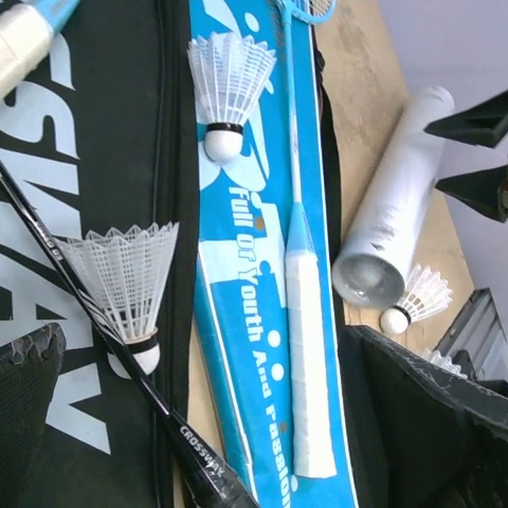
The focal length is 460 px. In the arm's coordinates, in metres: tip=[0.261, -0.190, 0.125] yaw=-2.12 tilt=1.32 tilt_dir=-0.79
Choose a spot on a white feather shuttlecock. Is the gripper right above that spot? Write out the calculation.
White feather shuttlecock: at (232, 62)
Going straight down, the gripper lands at: (65, 370)
Offset right in the image ≈ 0.062 m
Offset up in the image ≈ 0.202 m
Image right, in the arm's axes = (cos(yaw), sin(yaw)) = (cos(-2.12), sin(-2.12)) = (-0.522, -0.853)
Image up, in the arm's axes = (-sin(yaw), cos(yaw)) = (0.853, -0.522)
Move = offset right · image right + offset up · image up = 0.062 · (-0.522, -0.853) + 0.202 · (0.853, -0.522) = (0.140, -0.158) m
New position = tip + move = (0.261, -0.190) + (0.140, -0.158) = (0.401, -0.348) m
Length of the move = √(0.140² + (-0.158)²) = 0.211 m
Lined up (within 0.02 m)? 0.211 ≥ 0.02, so no
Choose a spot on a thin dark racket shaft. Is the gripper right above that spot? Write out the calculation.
Thin dark racket shaft: at (213, 481)
Going straight down, the gripper lands at: (65, 370)
Offset right in the image ≈ 0.068 m
Offset up in the image ≈ -0.050 m
Image right, in the arm's axes = (cos(yaw), sin(yaw)) = (cos(-2.12), sin(-2.12)) = (-0.522, -0.853)
Image up, in the arm's axes = (-sin(yaw), cos(yaw)) = (0.853, -0.522)
Move = offset right · image right + offset up · image up = 0.068 · (-0.522, -0.853) + (-0.050) · (0.853, -0.522) = (-0.078, -0.032) m
New position = tip + move = (0.261, -0.190) + (-0.078, -0.032) = (0.183, -0.222) m
Length of the move = √((-0.078)² + (-0.032)²) = 0.084 m
Lined up (within 0.02 m)? 0.084 ≥ 0.02, so no
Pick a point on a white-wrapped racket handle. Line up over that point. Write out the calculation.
White-wrapped racket handle: at (312, 443)
Going straight down, the gripper lands at: (65, 370)
Offset right in the image ≈ 0.178 m
Offset up in the image ≈ -0.033 m
Image right, in the arm's axes = (cos(yaw), sin(yaw)) = (cos(-2.12), sin(-2.12)) = (-0.522, -0.853)
Image up, in the arm's axes = (-sin(yaw), cos(yaw)) = (0.853, -0.522)
Move = offset right · image right + offset up · image up = 0.178 · (-0.522, -0.853) + (-0.033) · (0.853, -0.522) = (-0.121, -0.135) m
New position = tip + move = (0.261, -0.190) + (-0.121, -0.135) = (0.140, -0.325) m
Length of the move = √((-0.121)² + (-0.135)²) = 0.181 m
Lined up before the move (within 0.02 m)? 0.181 ≥ 0.02, so no
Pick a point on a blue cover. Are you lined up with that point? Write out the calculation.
Blue cover: at (245, 187)
Going straight down, the gripper lands at: (65, 370)
Offset right in the image ≈ 0.115 m
Offset up in the image ≈ 0.145 m
Image right, in the arm's axes = (cos(yaw), sin(yaw)) = (cos(-2.12), sin(-2.12)) = (-0.522, -0.853)
Image up, in the arm's axes = (-sin(yaw), cos(yaw)) = (0.853, -0.522)
Move = offset right · image right + offset up · image up = 0.115 · (-0.522, -0.853) + 0.145 · (0.853, -0.522) = (0.064, -0.174) m
New position = tip + move = (0.261, -0.190) + (0.064, -0.174) = (0.325, -0.364) m
Length of the move = √(0.064² + (-0.174)²) = 0.185 m
Lined up (within 0.02 m)? 0.185 ≥ 0.02, so no
